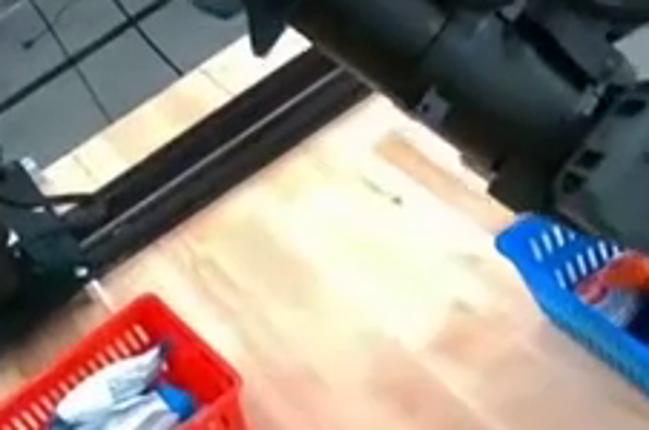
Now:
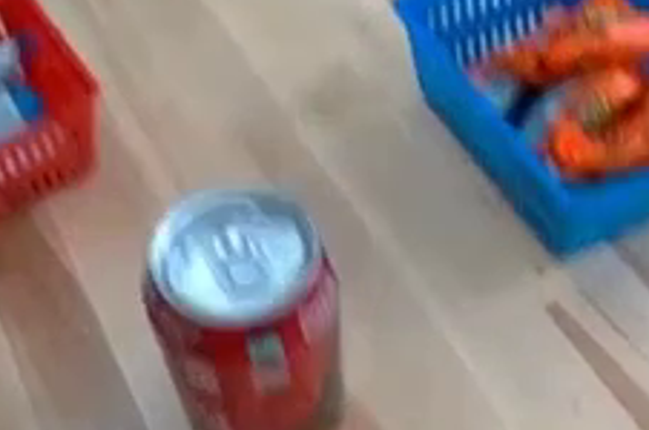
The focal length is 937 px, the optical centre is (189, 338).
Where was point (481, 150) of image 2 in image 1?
[619, 363]
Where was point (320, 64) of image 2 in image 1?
[439, 306]
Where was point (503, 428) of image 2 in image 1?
out of view
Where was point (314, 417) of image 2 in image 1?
out of view
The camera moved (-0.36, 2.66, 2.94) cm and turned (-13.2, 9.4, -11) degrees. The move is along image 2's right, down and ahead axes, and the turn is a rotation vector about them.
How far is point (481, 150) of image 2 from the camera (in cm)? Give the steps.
Same point in image 1: (619, 363)
Lens distortion: small
With the camera's turn undone = (619, 363) rotated by (13.2, -9.4, 11) degrees = (457, 215)
Parallax in y = 215 - 150 = 65 px
Pixels from centre = 215 - 338 = -123 px
Depth = (focal length * move down - pixels from centre * move ahead) / parallax = (937 * 2.66 - (-123) * 2.94) / 65 = (2492.42 - (-361.62)) / 65 = 2854.04 / 65 = 43.9 cm
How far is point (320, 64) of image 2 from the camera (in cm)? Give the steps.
Same point in image 1: (439, 306)
Lens distortion: small
With the camera's turn undone = (439, 306) rotated by (13.2, -9.4, 11) degrees = (307, 124)
Parallax in y = 124 - 64 = 60 px
Pixels from centre = 124 - 338 = -214 px
Depth = (focal length * move down - pixels from centre * move ahead) / parallax = (937 * 2.66 - (-214) * 2.94) / 60 = (2492.42 - (-629.16)) / 60 = 3121.58 / 60 = 52.0 cm
